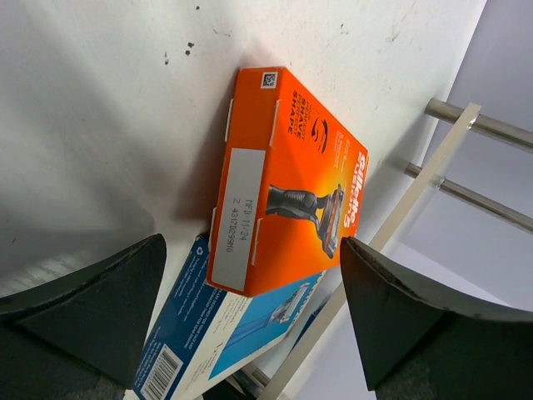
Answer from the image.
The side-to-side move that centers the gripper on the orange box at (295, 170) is 2 cm to the right.
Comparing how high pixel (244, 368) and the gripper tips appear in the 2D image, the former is lower.
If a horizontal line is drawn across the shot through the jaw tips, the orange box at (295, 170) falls above it.
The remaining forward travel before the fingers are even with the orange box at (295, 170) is 3 cm.
